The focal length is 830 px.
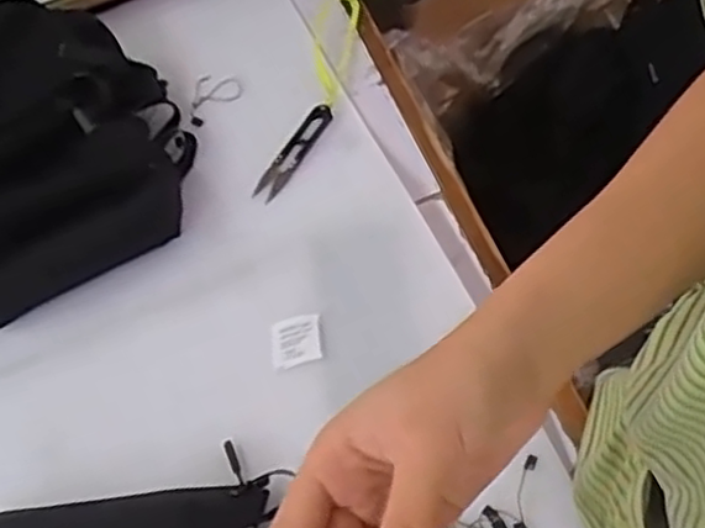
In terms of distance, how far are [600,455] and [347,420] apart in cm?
24.8

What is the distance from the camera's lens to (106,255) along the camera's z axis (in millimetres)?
704

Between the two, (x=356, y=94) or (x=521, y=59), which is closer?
(x=356, y=94)

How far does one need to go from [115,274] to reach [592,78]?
2.568 ft

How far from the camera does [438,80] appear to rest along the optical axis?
1.170 m

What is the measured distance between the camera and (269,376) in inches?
25.24

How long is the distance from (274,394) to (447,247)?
7.21 inches

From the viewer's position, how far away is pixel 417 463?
27.8cm

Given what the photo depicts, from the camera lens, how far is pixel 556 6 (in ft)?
3.850

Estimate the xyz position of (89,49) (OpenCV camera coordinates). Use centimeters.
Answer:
(-20.6, -16.7, 73.2)

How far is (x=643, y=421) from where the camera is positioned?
1.130ft

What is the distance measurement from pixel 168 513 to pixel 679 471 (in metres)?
0.358

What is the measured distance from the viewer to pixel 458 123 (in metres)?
1.193

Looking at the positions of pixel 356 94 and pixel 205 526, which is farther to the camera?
pixel 356 94

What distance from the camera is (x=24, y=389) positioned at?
0.686 metres

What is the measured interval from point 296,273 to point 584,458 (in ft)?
0.922

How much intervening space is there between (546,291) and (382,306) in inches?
12.71

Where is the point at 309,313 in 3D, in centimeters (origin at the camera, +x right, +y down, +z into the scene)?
(-3.2, 4.0, 65.2)

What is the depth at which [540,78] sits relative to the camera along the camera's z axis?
1.192 metres

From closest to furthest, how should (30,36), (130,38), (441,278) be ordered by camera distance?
(441,278)
(30,36)
(130,38)

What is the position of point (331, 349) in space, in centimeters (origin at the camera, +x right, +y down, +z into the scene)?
(-1.5, 6.5, 63.2)

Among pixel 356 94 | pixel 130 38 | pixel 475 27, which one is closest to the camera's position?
pixel 356 94

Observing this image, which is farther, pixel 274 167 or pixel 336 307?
pixel 274 167
